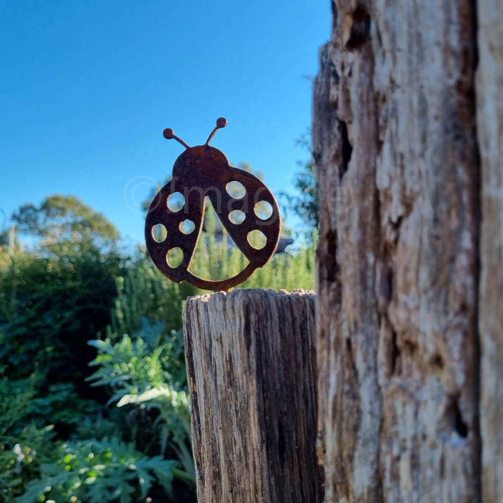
Width across the ladybug wing near <250, 214>, please. Answer in centimeters.

4.4

wondering how long the ladybug wing near <250, 214> is
Answer in centimeters.

7.7

How far does the camera sit from the rusty metal ladybug ornament? Answer in centimeters.

53.3

I'd like to know the width of the rusty metal ladybug ornament. Answer in centimeters.

10.1

